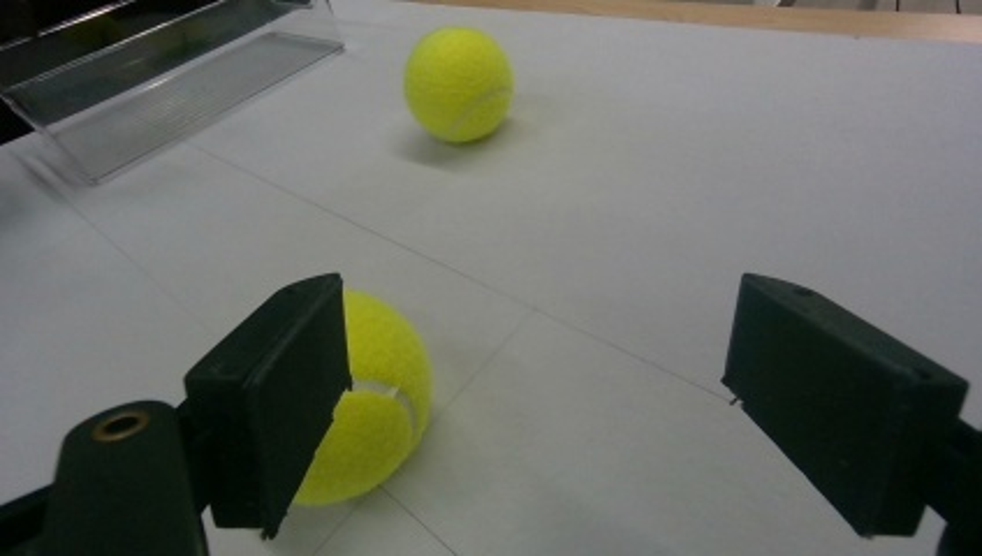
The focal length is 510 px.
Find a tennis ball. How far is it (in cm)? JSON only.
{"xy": [459, 70], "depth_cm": 27.9}
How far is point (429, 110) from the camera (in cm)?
29.2
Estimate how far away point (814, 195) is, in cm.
23.3
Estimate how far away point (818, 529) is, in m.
0.140
